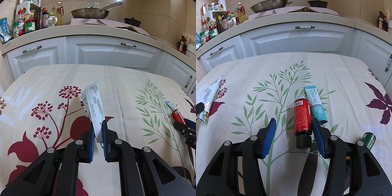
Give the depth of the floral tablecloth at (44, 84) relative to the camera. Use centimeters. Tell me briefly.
Close to 24.5 cm.
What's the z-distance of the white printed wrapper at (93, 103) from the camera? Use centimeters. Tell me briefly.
11.4 cm from the camera.
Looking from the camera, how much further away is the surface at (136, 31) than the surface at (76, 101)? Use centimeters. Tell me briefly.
29.8 cm farther.
